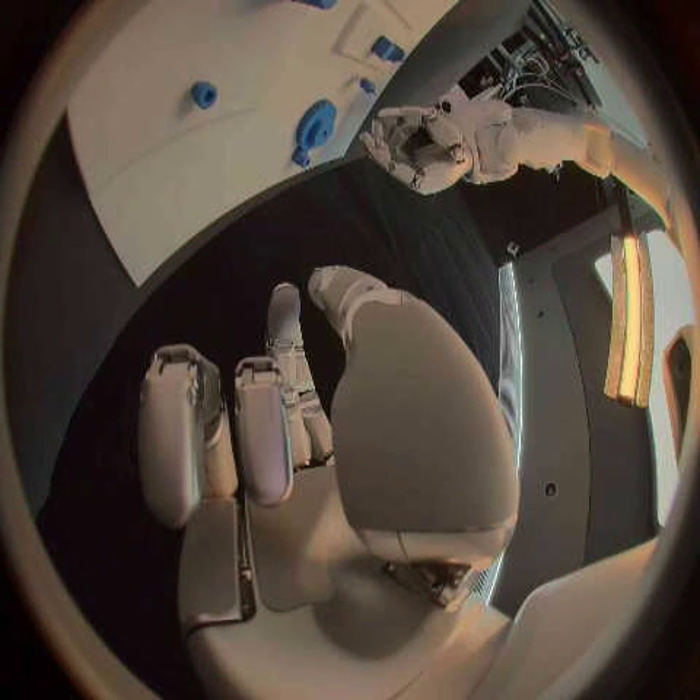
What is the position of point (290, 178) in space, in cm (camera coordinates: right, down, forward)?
(-8.4, -21.0, 25.3)

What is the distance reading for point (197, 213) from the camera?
0.145 meters

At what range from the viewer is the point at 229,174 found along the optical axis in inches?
5.75

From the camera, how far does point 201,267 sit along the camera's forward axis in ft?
0.638

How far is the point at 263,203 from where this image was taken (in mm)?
246

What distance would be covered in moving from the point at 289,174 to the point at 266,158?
0.074 meters

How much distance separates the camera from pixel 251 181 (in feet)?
0.607

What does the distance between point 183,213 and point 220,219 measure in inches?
2.64

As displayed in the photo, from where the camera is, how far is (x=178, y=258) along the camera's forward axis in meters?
0.162

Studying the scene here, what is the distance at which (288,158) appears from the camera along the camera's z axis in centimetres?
20.5

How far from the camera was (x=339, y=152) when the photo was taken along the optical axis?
302mm

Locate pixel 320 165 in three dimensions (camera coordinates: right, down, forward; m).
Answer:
(-0.045, -0.264, 0.293)

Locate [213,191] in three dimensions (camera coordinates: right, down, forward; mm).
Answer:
(-130, -125, 145)

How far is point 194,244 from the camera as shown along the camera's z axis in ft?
0.568

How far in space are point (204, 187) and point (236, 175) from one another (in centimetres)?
4.1
